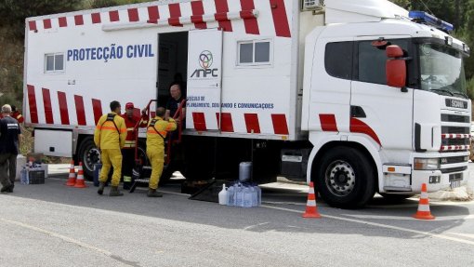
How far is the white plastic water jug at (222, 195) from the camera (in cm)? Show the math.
Edge pixels: (223, 183), (223, 205)
True size ≈ 36.1 cm
Size in pixels = 205 - 183 = 22 px
Focal length ≈ 580 px
Distance from the camera = focal length · true size / size in pixels = 580 · 36.1 / 22 = 951.7 cm
